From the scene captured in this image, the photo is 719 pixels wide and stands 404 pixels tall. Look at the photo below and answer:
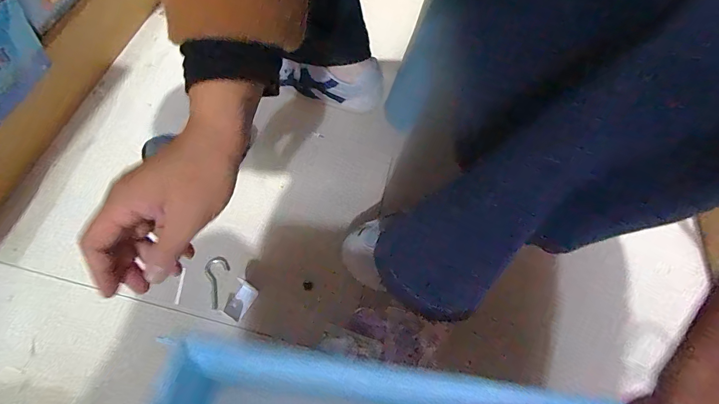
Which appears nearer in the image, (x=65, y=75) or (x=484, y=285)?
(x=484, y=285)

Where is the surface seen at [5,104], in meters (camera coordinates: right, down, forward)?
(-0.438, -0.121, 0.429)

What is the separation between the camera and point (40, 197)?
0.512m

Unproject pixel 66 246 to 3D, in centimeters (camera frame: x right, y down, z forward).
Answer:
(-40.7, 6.2, 49.2)

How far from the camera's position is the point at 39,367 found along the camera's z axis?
1.384 feet

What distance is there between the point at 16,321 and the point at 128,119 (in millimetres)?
327

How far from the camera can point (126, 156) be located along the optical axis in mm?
566

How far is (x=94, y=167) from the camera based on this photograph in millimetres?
548

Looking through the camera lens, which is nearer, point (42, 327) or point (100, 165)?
point (42, 327)

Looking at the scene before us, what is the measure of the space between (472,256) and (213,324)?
323 mm

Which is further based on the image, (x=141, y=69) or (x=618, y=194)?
(x=141, y=69)

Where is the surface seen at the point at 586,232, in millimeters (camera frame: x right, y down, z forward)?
(172, 23, 290)

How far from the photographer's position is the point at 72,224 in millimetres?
506

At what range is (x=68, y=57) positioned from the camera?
0.548 m

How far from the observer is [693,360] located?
0.268 m

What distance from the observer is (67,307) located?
1.503ft

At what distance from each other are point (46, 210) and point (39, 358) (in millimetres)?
202

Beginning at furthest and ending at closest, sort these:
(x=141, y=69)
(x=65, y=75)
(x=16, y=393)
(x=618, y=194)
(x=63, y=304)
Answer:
(x=141, y=69) → (x=65, y=75) → (x=63, y=304) → (x=16, y=393) → (x=618, y=194)

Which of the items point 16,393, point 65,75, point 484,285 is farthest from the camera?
point 65,75

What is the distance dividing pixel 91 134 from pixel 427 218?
0.547 meters

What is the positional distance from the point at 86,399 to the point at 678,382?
56.2 centimetres

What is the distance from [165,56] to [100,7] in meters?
0.117

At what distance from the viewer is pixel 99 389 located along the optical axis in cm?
42.1
